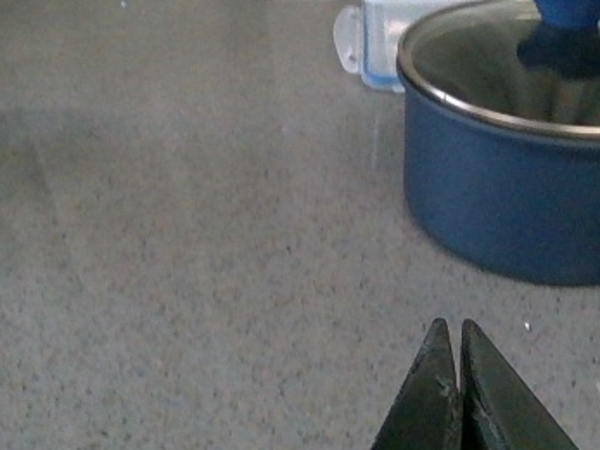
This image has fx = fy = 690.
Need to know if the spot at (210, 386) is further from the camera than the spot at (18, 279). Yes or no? no
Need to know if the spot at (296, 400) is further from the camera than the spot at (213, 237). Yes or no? no
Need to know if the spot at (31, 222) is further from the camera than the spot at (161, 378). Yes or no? yes
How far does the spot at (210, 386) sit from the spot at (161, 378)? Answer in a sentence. The distance is about 0.9 inches.
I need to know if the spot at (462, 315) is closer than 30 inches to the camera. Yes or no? yes
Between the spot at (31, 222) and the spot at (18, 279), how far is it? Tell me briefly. Roughly 2.0 inches.
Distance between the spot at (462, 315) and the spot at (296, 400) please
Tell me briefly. Estimated: 3.4 inches.
